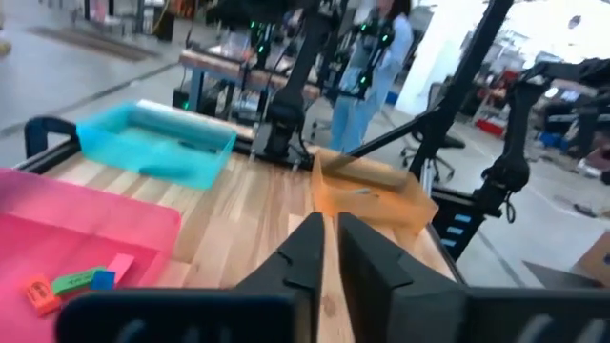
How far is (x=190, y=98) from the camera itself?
1779 millimetres

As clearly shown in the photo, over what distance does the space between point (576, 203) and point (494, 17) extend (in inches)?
193.33

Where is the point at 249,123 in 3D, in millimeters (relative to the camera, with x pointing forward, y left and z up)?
(2875, 538, 476)

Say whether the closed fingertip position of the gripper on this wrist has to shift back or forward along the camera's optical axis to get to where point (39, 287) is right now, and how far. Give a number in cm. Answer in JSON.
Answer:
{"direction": "forward", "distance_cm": 22.0}

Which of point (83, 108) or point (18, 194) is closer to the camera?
point (18, 194)

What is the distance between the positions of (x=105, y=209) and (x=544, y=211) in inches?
173.09

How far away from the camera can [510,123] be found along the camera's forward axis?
843 mm

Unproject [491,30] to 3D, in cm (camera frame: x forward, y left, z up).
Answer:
(63.3, -38.1, 29.9)

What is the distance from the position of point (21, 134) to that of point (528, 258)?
3969 mm

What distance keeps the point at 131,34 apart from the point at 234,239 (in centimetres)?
617.4

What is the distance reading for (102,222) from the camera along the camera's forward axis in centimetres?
41.9

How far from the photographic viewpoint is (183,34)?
5231mm

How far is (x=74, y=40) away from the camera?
4.427 m

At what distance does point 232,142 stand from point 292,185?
163 millimetres

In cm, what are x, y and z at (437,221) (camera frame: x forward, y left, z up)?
(85.1, -35.9, -13.0)

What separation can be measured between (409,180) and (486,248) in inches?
85.52

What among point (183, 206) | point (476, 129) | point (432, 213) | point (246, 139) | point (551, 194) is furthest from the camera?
point (476, 129)

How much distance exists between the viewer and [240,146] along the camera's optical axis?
770mm

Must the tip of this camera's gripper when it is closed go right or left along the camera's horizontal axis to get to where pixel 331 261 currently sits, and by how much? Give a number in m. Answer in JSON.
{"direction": "right", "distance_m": 0.030}

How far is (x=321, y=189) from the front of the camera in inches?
23.94

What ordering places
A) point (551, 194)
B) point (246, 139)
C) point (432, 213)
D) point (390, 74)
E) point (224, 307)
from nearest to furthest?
point (224, 307) < point (432, 213) < point (246, 139) < point (390, 74) < point (551, 194)

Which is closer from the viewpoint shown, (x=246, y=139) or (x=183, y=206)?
(x=183, y=206)

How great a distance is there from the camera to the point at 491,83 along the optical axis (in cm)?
475.1

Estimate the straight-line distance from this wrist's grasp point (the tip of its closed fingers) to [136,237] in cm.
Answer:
41.2

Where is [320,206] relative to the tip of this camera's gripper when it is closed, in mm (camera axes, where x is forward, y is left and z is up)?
(524, -18, -46)

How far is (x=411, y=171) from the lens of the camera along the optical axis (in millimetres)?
794

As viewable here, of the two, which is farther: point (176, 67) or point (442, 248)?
point (176, 67)
